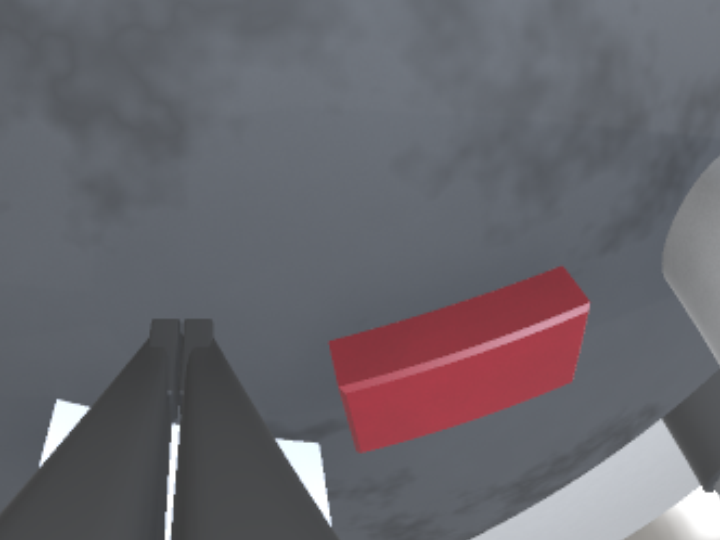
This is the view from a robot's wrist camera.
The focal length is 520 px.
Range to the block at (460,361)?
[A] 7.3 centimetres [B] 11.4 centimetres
[B]
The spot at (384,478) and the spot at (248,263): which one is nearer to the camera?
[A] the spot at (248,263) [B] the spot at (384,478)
[A]
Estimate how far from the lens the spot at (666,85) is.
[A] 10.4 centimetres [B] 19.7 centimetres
[A]
